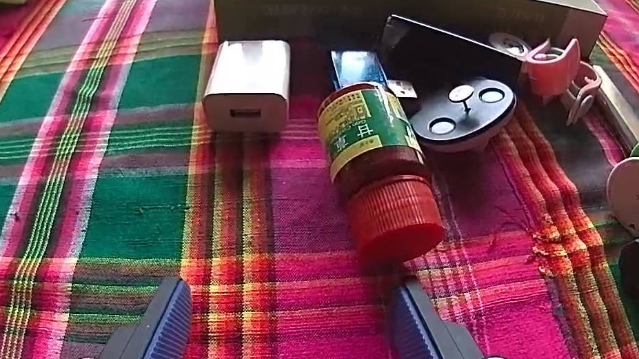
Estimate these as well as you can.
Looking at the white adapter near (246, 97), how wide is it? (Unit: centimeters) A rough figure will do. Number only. 3
